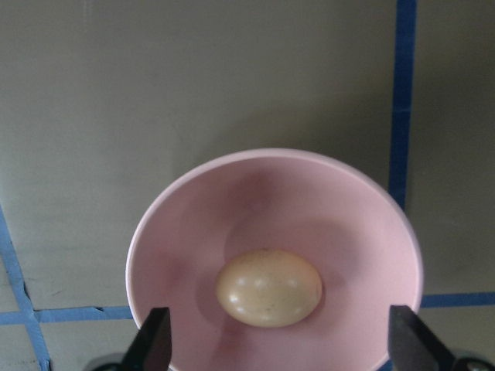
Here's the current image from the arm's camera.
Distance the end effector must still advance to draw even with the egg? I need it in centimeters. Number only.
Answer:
2.9
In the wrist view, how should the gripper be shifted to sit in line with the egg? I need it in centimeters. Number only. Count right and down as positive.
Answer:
[-0.2, -0.1]
